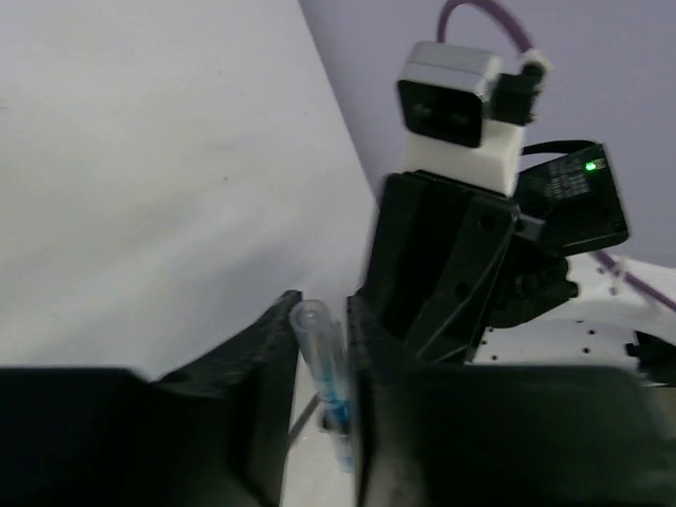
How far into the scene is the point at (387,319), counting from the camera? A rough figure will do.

20 centimetres

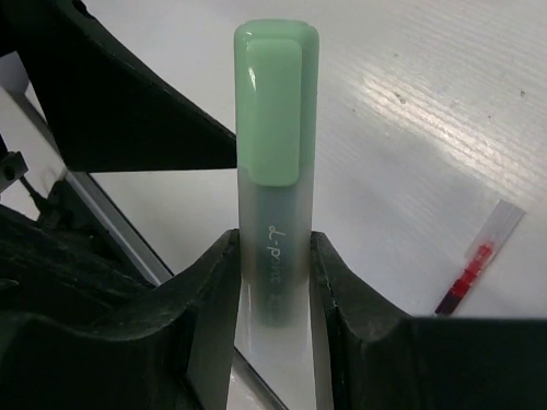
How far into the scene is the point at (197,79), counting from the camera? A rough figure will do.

40 centimetres

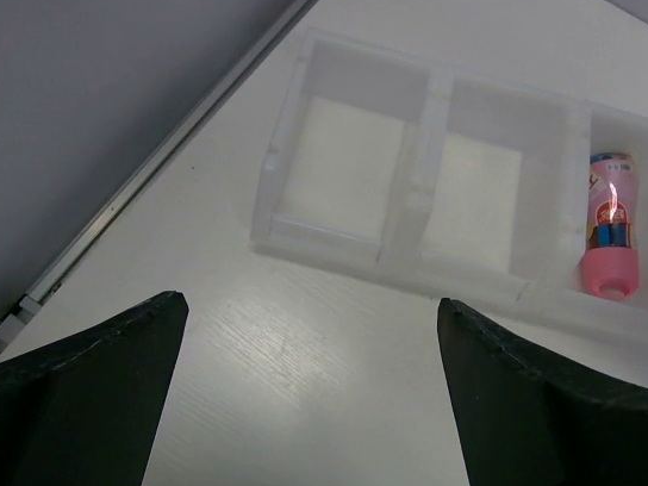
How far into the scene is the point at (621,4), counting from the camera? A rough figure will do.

55 centimetres

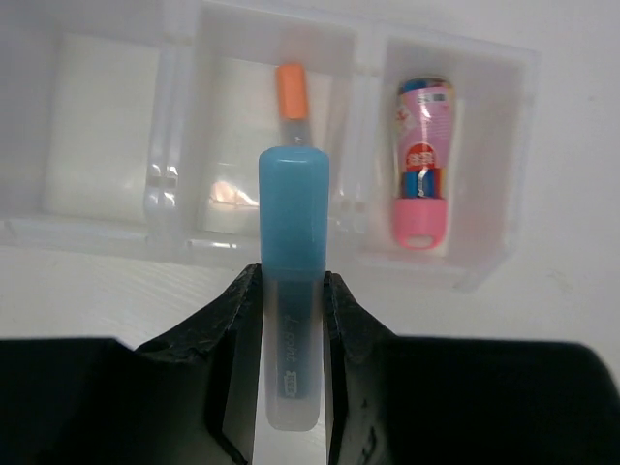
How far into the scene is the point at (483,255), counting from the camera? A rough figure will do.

28 centimetres

